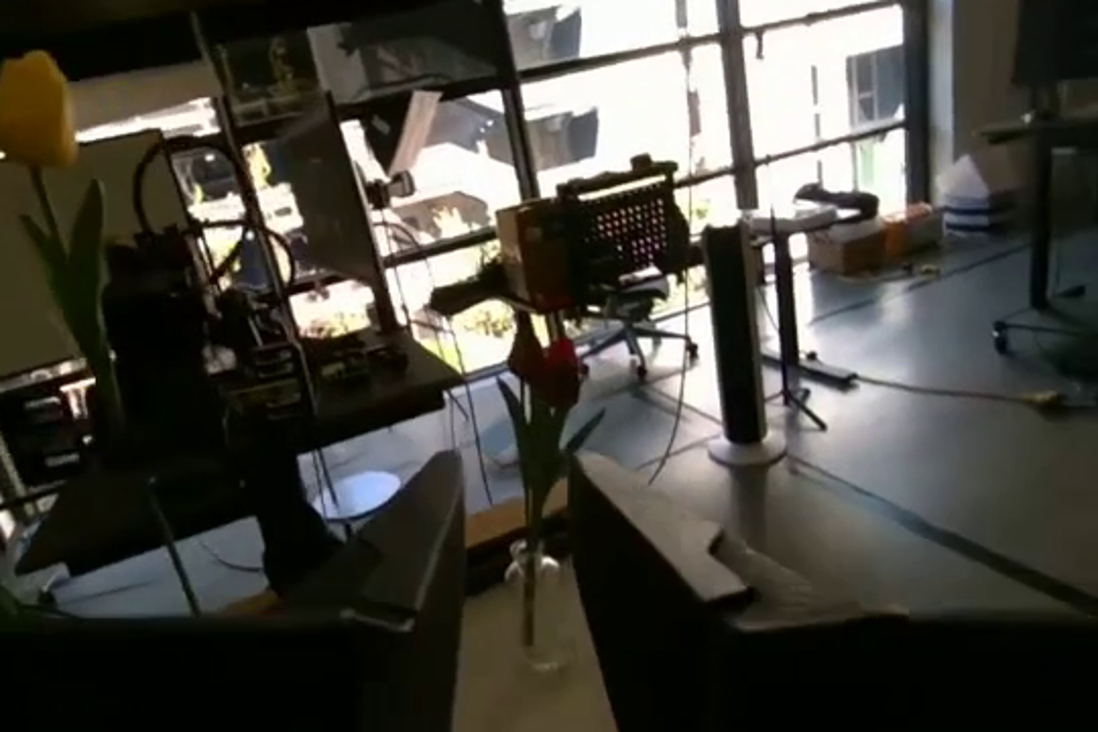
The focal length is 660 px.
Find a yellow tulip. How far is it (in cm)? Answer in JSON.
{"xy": [31, 92], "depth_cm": 29.4}
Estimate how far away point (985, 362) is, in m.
2.906
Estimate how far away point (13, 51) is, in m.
3.041
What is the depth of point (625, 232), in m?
2.482
